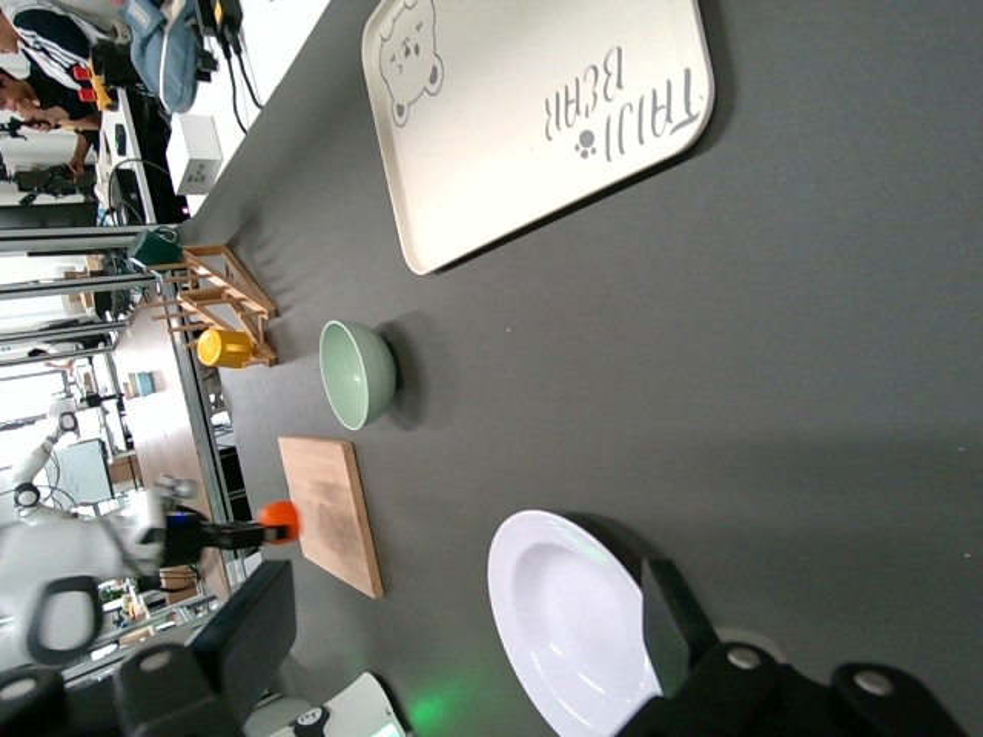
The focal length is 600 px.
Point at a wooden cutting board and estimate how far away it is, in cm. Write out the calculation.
Position in the image: (318, 467)
Edges: (314, 439), (343, 578)
Size in pixels = √((343 - 314)² + (578 - 439)²) = 142 px
True size ≈ 24.0 cm
Depth = focal length × true size / size in pixels = 600 × 24.0 / 142 = 101.4 cm
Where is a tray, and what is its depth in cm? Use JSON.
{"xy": [516, 106], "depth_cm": 47.0}
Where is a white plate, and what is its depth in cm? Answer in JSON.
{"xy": [564, 598], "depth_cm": 53.0}
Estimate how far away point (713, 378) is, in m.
0.38
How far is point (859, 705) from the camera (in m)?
0.09
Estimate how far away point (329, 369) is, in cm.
76.7
